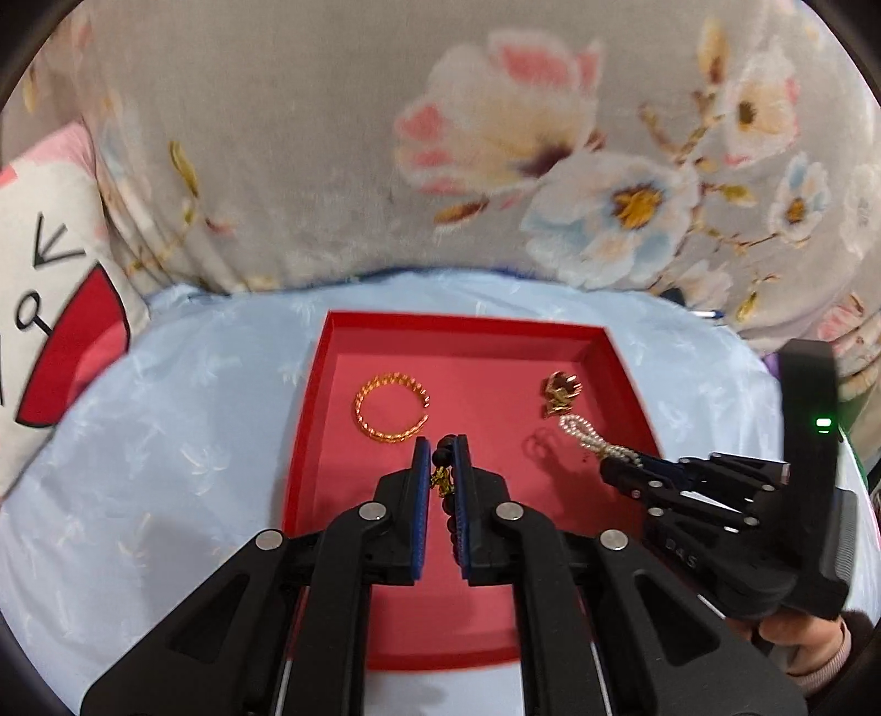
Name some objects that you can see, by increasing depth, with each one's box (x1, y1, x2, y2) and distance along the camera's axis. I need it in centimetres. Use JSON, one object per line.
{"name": "gold bangle", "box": [354, 372, 429, 443], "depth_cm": 27.2}
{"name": "gold ring", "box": [543, 371, 583, 418], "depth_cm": 27.4}
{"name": "red tray", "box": [283, 312, 657, 670], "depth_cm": 28.7}

